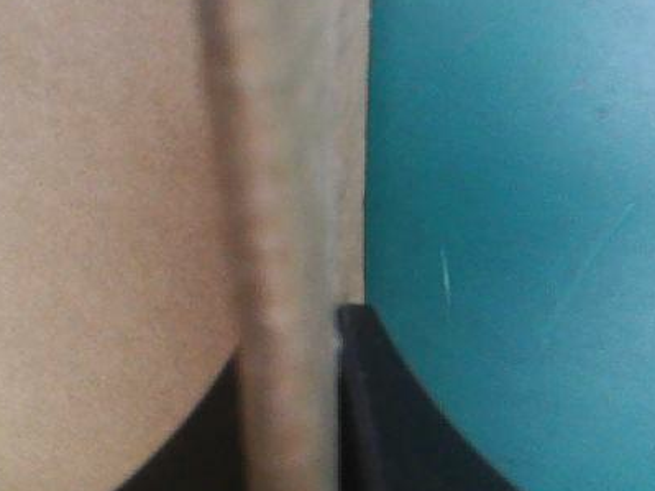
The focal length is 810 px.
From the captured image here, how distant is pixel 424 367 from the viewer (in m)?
0.169

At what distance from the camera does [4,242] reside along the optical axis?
175 millimetres

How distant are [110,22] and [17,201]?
0.045 m

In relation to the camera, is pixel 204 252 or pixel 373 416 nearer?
pixel 373 416

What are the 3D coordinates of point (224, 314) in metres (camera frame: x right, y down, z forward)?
(-0.022, 0.014, 0.173)

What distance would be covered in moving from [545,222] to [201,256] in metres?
0.069

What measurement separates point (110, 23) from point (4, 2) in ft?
0.073

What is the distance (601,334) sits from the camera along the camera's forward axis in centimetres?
16.0

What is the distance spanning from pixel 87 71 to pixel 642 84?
105mm

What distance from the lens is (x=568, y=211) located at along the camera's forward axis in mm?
153

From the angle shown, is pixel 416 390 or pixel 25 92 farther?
pixel 25 92

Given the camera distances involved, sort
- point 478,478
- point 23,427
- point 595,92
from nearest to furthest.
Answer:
point 478,478
point 595,92
point 23,427

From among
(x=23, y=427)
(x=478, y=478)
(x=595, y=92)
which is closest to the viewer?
(x=478, y=478)

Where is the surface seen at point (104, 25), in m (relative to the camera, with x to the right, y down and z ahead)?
(-0.044, -0.043, 0.154)

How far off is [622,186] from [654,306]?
24 mm

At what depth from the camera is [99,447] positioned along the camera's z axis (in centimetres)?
18.7

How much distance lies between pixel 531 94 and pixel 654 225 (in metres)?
0.033

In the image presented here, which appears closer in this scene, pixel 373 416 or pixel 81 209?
pixel 373 416

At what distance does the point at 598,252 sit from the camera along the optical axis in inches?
6.10

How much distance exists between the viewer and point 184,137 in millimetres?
160

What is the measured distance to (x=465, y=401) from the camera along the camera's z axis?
0.558ft

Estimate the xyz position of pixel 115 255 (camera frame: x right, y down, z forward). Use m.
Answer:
(-0.045, 0.002, 0.171)

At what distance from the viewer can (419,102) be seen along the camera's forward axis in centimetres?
15.2
